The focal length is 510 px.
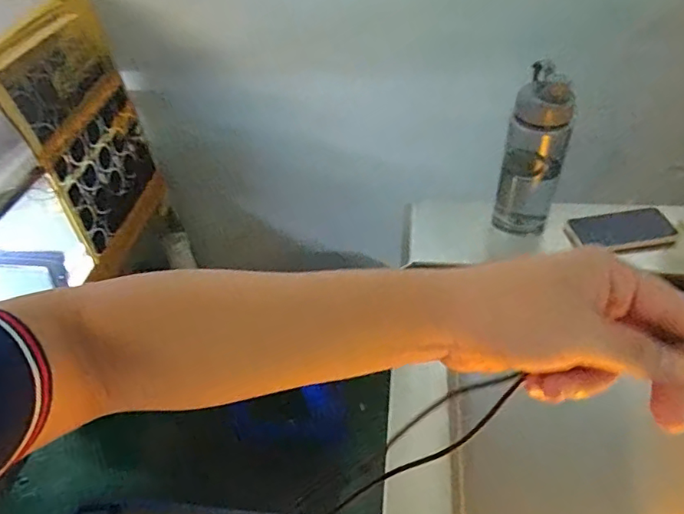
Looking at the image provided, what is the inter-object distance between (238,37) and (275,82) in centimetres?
16.5

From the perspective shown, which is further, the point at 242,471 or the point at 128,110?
the point at 128,110

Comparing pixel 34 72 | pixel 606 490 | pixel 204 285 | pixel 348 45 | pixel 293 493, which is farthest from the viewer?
pixel 348 45

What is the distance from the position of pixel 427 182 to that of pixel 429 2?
1.873ft

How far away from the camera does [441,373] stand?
63.0 cm

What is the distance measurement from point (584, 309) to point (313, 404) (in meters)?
0.51

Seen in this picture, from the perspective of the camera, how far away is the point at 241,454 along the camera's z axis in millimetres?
686

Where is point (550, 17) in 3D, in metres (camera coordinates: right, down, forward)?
(0.585, -0.672, 1.413)

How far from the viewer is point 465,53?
1533mm

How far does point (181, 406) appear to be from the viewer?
34.1 centimetres

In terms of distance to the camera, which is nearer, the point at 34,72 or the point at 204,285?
the point at 204,285

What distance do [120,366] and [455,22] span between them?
1454mm

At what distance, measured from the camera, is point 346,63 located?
150.0 centimetres

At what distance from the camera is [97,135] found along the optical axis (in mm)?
1206

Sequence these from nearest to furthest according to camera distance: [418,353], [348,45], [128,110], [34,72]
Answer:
[418,353] → [34,72] → [128,110] → [348,45]

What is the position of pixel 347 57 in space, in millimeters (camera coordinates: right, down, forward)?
(18, -571, 1474)

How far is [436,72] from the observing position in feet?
5.14

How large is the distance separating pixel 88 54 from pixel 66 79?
0.12 m

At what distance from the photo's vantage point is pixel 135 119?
134.9 cm

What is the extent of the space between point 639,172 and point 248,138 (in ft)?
3.87

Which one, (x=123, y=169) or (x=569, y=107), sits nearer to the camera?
(x=569, y=107)

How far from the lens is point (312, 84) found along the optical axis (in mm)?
1532

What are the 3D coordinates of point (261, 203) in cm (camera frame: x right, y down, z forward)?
(-27.3, -18.3, 178.1)
